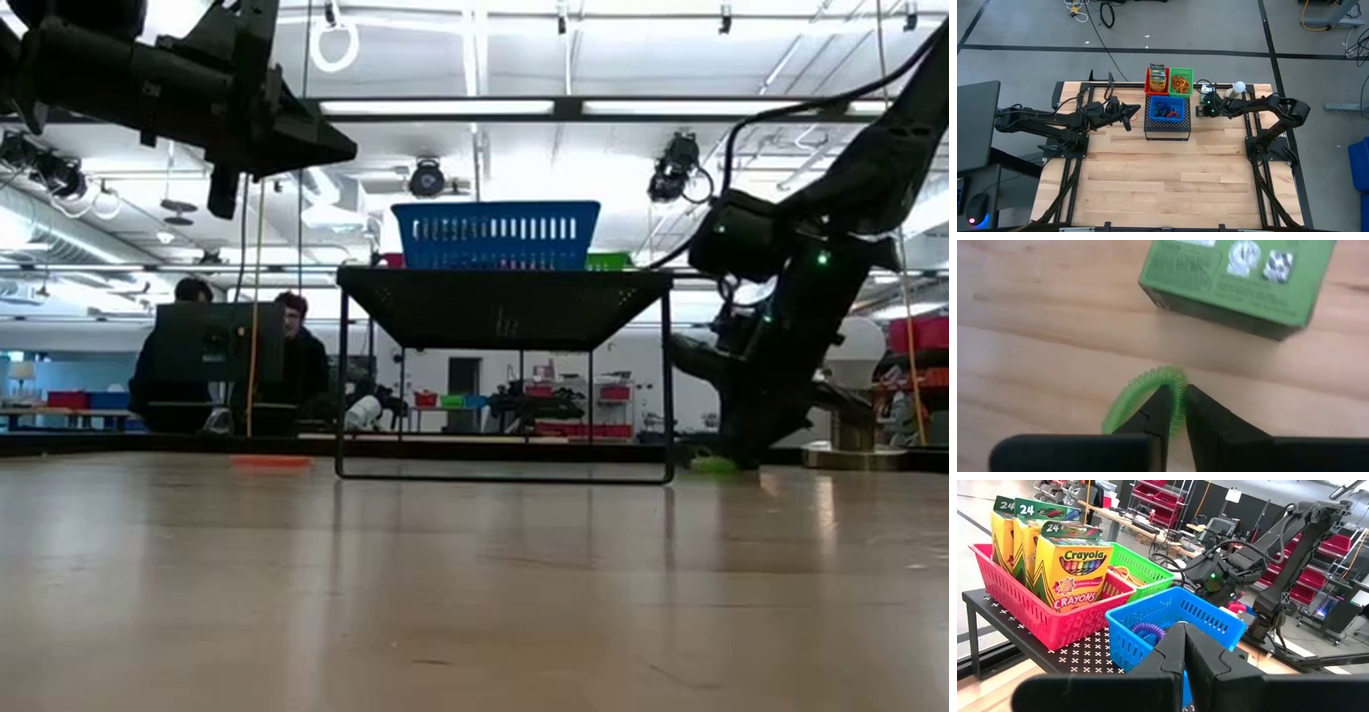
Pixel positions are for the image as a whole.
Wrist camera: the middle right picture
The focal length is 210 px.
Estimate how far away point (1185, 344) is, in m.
0.111
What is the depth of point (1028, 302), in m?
0.141
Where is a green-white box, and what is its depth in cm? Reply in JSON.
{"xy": [1234, 275], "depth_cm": 8.1}
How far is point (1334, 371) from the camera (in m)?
0.093
